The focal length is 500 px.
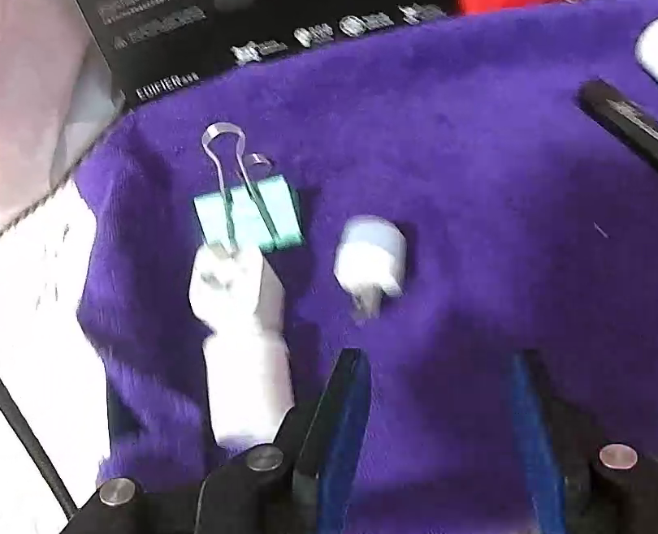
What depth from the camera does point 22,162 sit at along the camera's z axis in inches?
9.53

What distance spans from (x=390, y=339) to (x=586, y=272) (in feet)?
0.265

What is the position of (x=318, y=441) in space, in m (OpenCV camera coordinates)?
(-0.003, 0.031, 0.087)

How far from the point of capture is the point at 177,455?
6.21 inches

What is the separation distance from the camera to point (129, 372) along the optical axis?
0.535 ft

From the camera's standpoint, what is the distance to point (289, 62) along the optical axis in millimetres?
225

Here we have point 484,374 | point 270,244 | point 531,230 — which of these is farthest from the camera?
point 270,244

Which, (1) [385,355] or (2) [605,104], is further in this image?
(2) [605,104]

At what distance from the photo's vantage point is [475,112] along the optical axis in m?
0.226

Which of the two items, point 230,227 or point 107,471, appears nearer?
point 107,471

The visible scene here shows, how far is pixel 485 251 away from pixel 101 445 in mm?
183

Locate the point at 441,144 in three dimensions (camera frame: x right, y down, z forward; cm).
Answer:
(5.1, -5.7, 22.1)

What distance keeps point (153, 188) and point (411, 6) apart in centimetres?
17.3

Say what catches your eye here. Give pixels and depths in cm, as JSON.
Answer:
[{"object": "teal binder clip", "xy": [248, 217], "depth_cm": 20.7}, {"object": "black flat stick", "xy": [642, 134], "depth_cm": 18.8}, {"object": "purple cloth", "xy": [488, 177], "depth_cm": 20.7}]

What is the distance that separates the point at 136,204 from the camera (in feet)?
0.687

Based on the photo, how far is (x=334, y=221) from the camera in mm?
212

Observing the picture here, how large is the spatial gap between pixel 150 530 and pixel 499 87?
237 mm

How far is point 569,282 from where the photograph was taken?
0.175m
